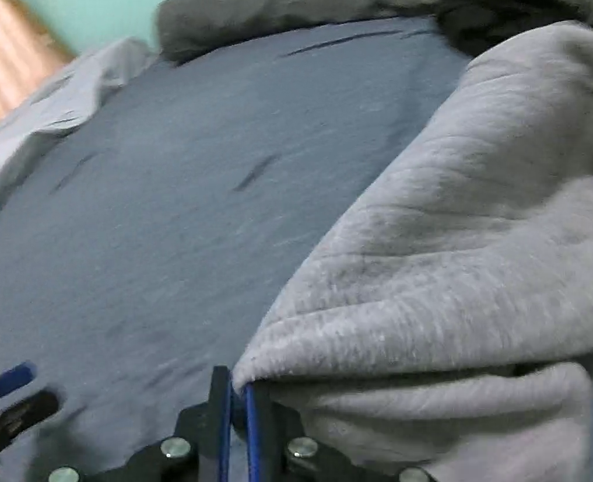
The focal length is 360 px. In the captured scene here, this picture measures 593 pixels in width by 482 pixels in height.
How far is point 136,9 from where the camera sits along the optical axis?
1.13m

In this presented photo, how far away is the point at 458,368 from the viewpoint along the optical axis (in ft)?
0.43

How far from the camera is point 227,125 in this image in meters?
0.55

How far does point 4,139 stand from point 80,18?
2.482 feet

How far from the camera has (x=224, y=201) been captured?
1.322 ft

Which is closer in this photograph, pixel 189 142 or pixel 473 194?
pixel 473 194

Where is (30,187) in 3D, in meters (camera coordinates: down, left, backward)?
(-0.168, 0.699, -0.768)

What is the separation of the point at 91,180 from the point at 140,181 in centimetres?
17.6

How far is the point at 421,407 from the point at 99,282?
1.231 ft

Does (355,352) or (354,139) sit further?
(354,139)

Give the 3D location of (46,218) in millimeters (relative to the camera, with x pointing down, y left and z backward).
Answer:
(-58, 480, -580)

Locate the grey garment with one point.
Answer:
(497, 247)

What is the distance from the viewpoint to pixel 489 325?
0.437 feet

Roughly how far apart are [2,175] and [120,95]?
0.46 meters

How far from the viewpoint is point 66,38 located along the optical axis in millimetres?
1345

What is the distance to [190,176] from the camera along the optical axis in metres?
0.47

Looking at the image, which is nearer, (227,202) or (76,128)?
(227,202)

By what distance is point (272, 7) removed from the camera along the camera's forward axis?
0.76m
